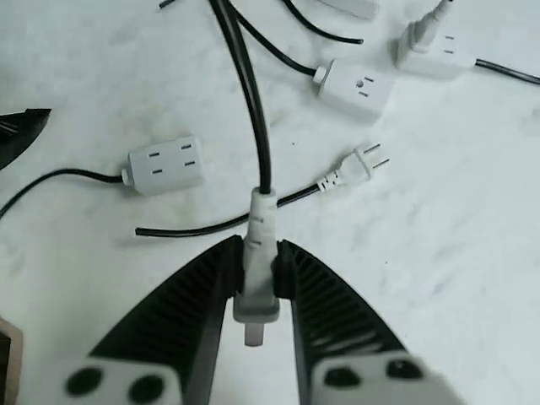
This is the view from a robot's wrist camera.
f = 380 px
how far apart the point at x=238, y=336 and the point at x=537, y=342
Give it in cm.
Roughly 19.4 cm.

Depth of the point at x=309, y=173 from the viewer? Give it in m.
It's 0.274 m away.

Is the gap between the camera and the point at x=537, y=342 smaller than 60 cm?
Yes.

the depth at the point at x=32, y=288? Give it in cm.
Roughly 25.2 cm from the viewpoint.

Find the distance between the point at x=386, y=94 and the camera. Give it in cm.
27.0 cm from the camera.

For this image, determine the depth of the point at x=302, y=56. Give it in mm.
The point at x=302, y=56 sits about 299 mm away.

